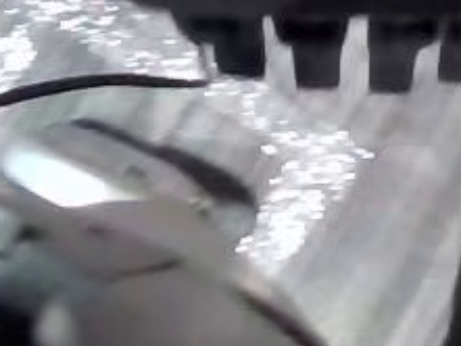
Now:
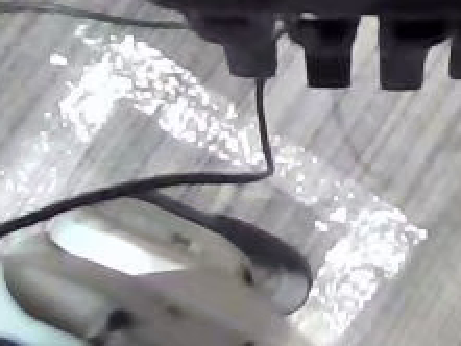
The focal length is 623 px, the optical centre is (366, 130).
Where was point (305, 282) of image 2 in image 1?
[251, 206]
